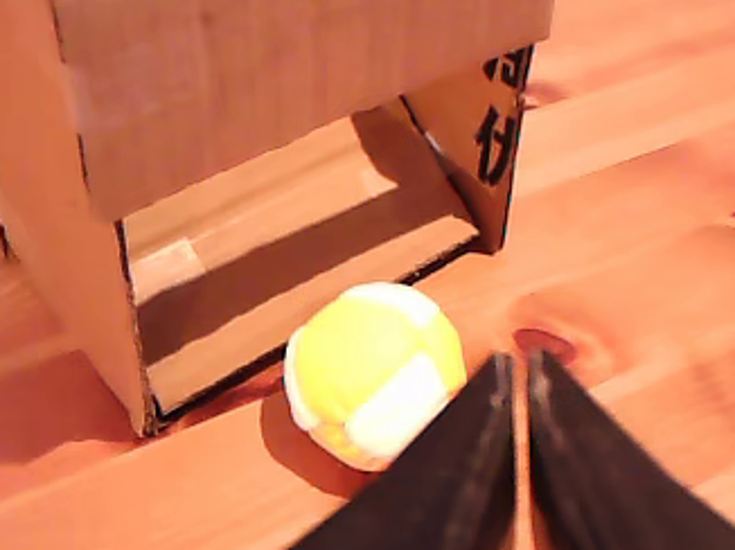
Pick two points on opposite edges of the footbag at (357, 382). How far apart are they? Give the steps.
True span ~ 5.7 cm
Opposite edges: (308, 433), (434, 302)
Apparent span = sqrt((434 - 308)**2 + (433 - 302)**2) = 182 px
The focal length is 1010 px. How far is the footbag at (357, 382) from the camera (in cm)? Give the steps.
Distance from the camera = focal length * true span / apparent span = 1010 * 5.7 / 182 = 31.6 cm
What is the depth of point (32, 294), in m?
0.365
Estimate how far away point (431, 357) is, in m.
0.321
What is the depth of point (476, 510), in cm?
8.8
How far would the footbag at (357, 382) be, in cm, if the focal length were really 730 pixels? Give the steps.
Distance from the camera = focal length * true span / apparent span = 730 * 5.7 / 182 = 22.9 cm
